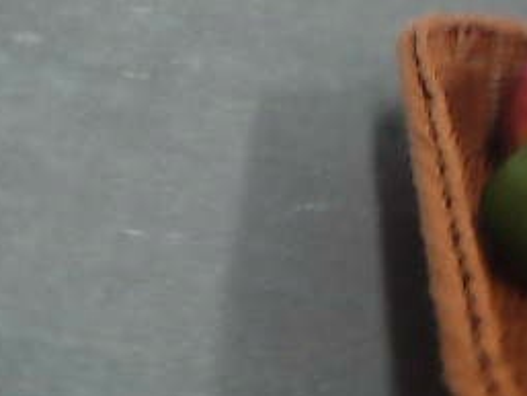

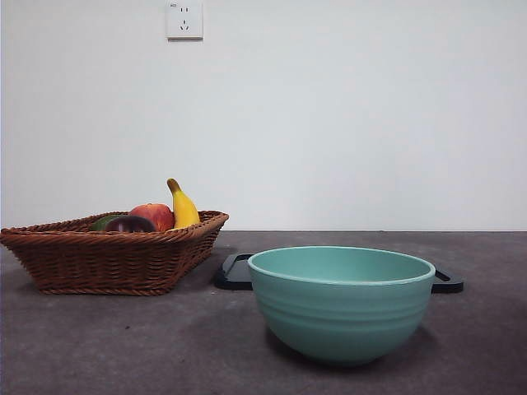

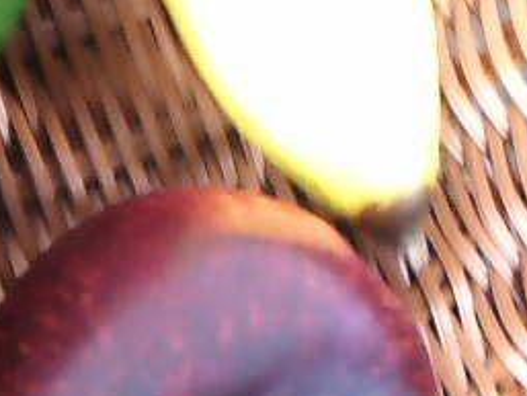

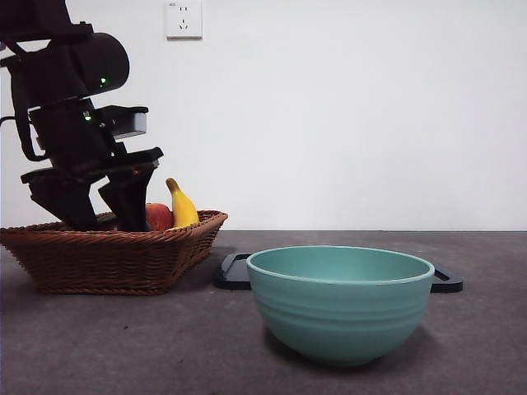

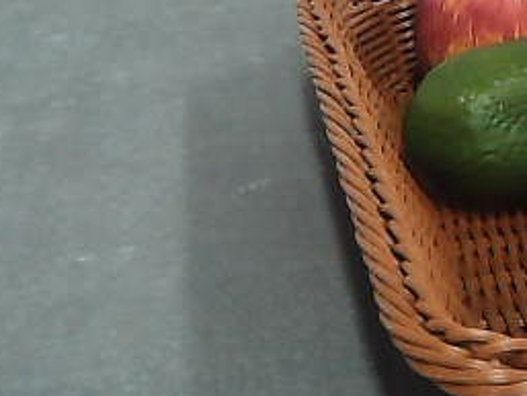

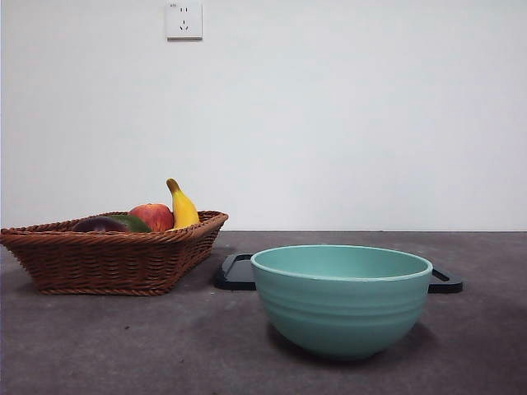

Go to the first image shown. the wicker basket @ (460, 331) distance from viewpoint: 24.6 centimetres
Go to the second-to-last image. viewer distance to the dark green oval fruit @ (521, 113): 32.0 centimetres
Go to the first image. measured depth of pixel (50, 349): 30.5 centimetres
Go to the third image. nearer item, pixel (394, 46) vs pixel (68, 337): pixel (68, 337)
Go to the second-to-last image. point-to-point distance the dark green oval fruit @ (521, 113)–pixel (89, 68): 29.1 centimetres
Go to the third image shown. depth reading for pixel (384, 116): 13.0 centimetres
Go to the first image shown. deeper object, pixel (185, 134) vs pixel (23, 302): pixel (185, 134)
